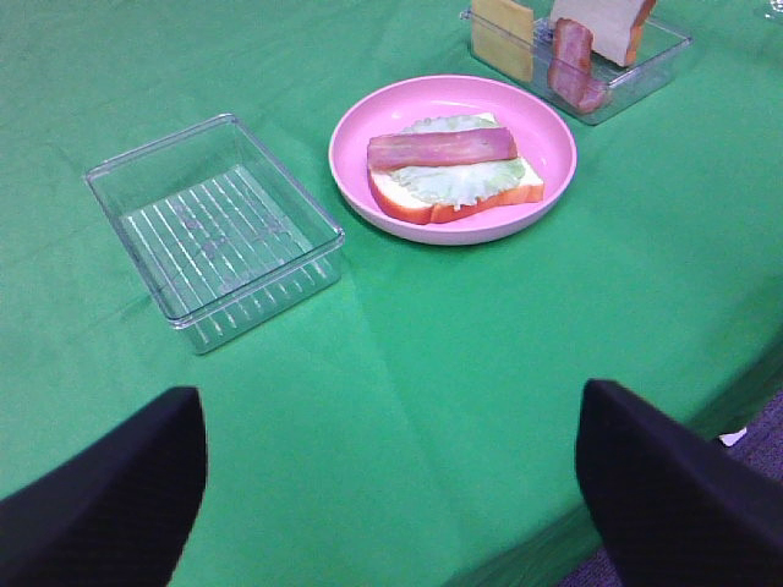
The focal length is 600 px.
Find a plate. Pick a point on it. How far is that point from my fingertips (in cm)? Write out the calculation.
Where the fingertips would meet: pixel (388, 425), depth ≈ 12.1 cm
Plate: pixel (404, 103), depth ≈ 57.9 cm
Forward = object depth - fingertip depth = 57.9 - 12.1 = 45.8 cm
Right of the fingertips ≈ 1.5 cm
Down from the fingertips ≈ -18.8 cm
Distance = sqrt(forward^2 + right^2 + down^2) = sqrt(45.8^2 + 1.5^2 + (-18.8)^2) = 49.5 cm
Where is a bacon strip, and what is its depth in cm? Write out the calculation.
Location: (477, 146)
Opposite edges: (367, 154), (514, 142)
Size in pixels = sqrt((514 - 367)^2 + (154 - 142)^2) = 147 px
Actual size ≈ 12.6 cm
Distance from the camera = focal length * actual size / size in pixels = 600 * 12.6 / 147 = 51.4 cm
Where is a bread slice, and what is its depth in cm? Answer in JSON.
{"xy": [395, 198], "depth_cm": 48.8}
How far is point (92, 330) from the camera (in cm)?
44.0
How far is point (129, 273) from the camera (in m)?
0.475
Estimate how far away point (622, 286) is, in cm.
45.0
